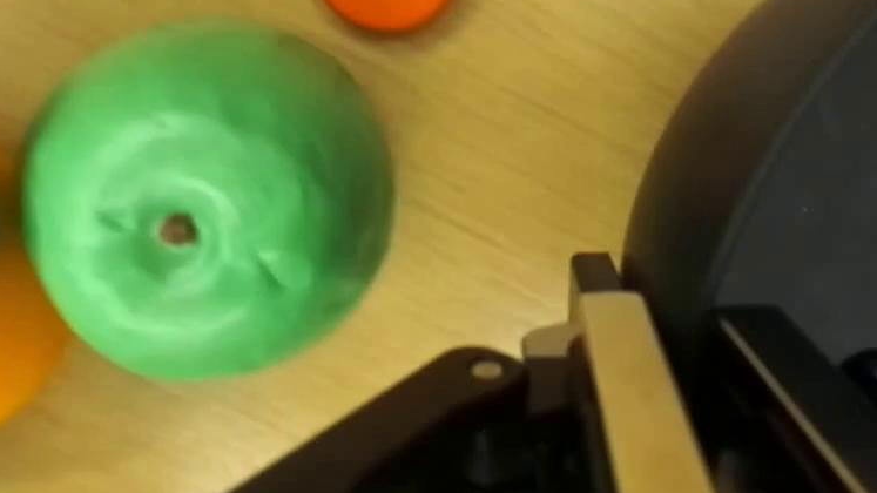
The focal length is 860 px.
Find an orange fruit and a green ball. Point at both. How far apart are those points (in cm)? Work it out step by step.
Orange fruit: at (4, 344), depth ≈ 19.0 cm
Green ball: at (208, 171), depth ≈ 15.8 cm
Difference in the image plane ≈ 6.6 cm
Depth difference = 19.0 - 15.8 = 3.2 cm
Distance = √(difference in the image plane² + depth difference²) = √(6.6² + 3.2²) = 7.3 cm
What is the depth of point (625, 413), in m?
0.099
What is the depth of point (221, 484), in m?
0.244
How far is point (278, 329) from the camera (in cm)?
16.8
